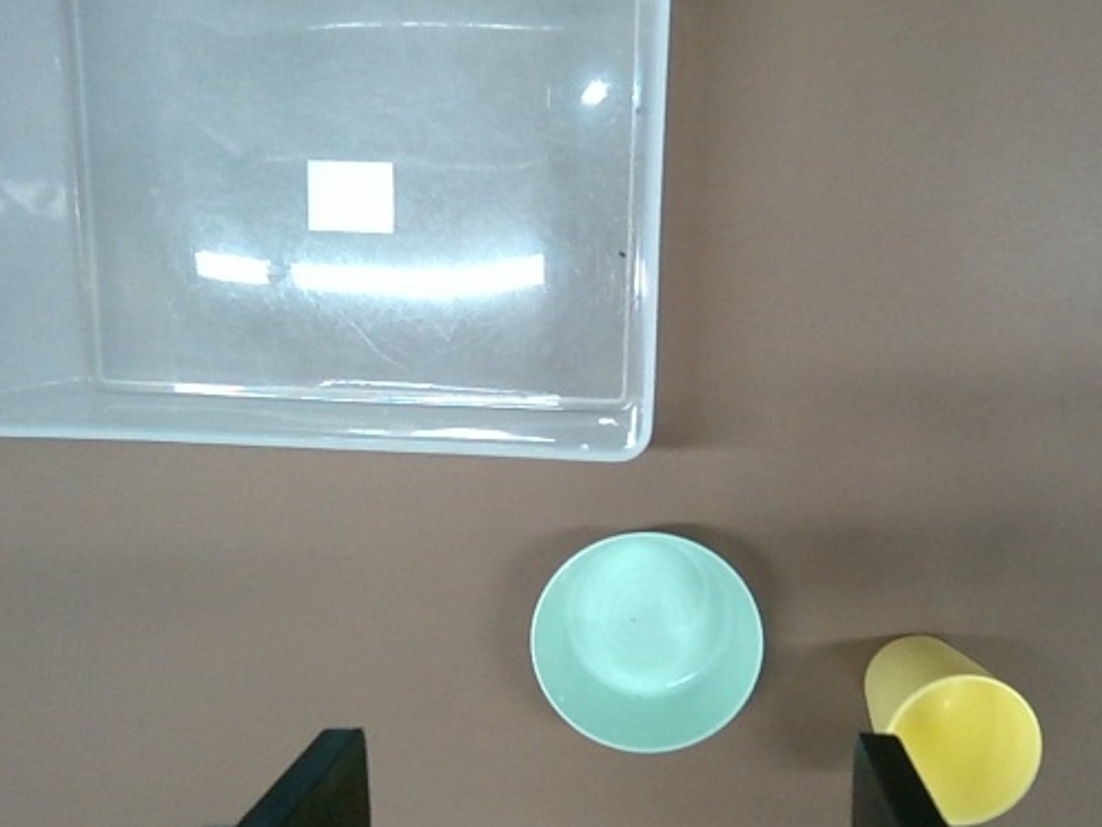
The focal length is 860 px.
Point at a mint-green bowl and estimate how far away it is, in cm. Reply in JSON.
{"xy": [648, 639], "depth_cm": 48.4}
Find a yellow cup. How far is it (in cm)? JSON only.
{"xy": [970, 730], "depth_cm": 45.5}
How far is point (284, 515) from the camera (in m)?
0.475
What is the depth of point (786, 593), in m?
0.481
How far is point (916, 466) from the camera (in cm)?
46.8
